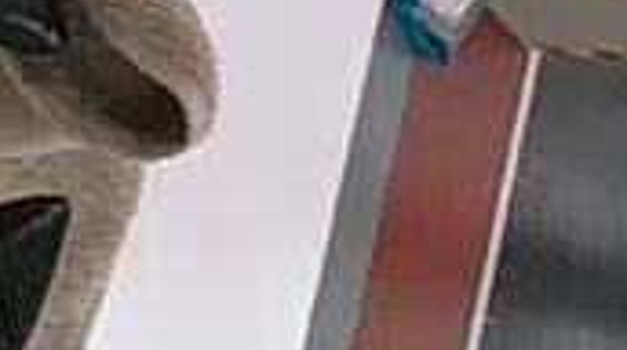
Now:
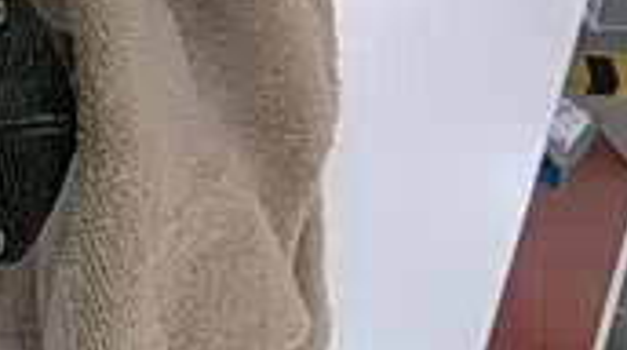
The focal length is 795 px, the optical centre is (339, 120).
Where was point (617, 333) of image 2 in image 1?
[515, 207]
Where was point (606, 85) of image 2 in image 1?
out of view
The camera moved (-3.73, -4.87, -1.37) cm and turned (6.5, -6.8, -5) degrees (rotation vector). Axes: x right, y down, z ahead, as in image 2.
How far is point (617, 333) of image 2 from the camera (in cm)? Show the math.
In image 1: (515, 207)
Lens distortion: small
Without the rotation = (515, 207) rotated by (-6.5, 6.8, 5) degrees = (609, 325)
Disparity in x = 609 - 617 = -8 px, too small to triangulate
Depth by eye: about 295.4 cm
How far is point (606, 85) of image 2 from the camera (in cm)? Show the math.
In image 1: out of view, so can't triangulate
Depth by eye: about 220.6 cm
